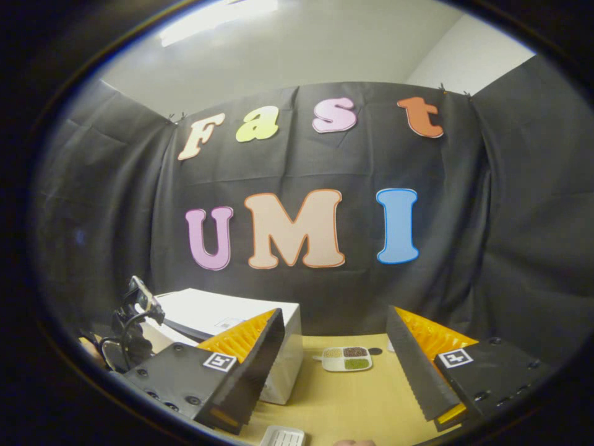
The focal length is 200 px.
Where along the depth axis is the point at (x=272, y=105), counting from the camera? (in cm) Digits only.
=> 87.6
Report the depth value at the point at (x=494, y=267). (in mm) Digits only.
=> 469
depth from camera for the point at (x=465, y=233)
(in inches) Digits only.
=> 23.1
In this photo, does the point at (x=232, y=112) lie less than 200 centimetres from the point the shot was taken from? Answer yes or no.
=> yes
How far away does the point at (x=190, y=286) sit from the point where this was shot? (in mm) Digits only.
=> 885
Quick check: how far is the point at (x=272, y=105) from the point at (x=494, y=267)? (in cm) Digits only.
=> 135.0
